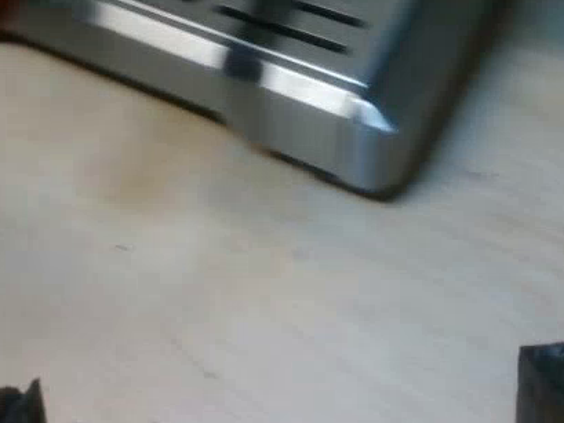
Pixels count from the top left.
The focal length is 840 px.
**Question:** Estimate depth: the spot at (422, 46). Report lengths in millimeters.
**Answer:** 373

**Question:** What depth would a depth sensor at the camera report for the spot at (521, 190), in millimeters?
**Answer:** 393

**Question:** dist the spot at (490, 393) to the spot at (388, 287), in millimeters?
**Answer:** 63

**Question:** How distant is the spot at (521, 190) from the spot at (237, 420), in millimeters?
**Answer:** 167

**Question:** does the spot at (499, 161) sit further than 500 millimetres away from the lens
True or false?
**Answer:** False.

